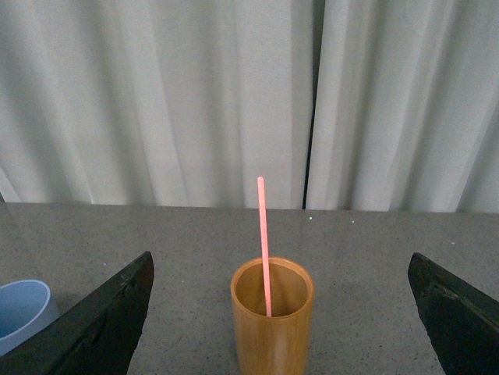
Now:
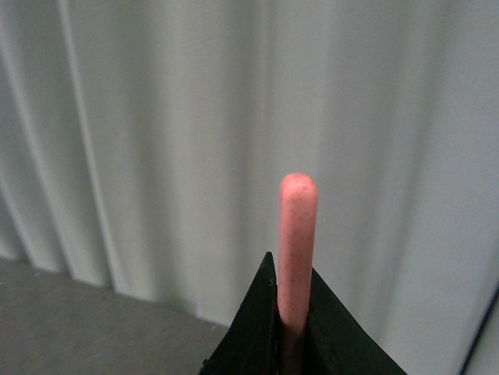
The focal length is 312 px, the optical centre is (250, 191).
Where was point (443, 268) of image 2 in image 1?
[247, 105]
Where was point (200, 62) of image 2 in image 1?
out of view
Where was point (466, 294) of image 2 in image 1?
[266, 123]
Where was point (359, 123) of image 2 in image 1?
out of view
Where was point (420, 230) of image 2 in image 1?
[228, 78]
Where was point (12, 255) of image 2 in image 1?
out of view
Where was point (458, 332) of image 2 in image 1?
[269, 157]
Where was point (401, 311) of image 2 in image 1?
[232, 155]
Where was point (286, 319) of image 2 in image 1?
on the gripper
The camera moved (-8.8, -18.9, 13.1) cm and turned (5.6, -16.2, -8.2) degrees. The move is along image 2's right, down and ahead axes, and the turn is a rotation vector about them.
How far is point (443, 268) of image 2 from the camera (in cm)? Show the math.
Match in image 1: (247, 105)
Lens distortion: small
Corrected for the turn = (247, 105) rotated by (-5.6, 16.2, 8.2) degrees = (347, 141)
Parallax in y = 141 - 268 = -127 px
Pixels from centre = 141 - 191 = -50 px
Depth = (focal length × move down - pixels from centre × move ahead) / parallax = (312 × (-18.9) - (-50) × 13.1) / (-127) = (-5896.8 - (-655)) / (-127) = -5241.8 / (-127) = 41.3 cm
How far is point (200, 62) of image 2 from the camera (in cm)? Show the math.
Match in image 1: out of view, so can't triangulate
Depth by eye ≈ 40.9 cm
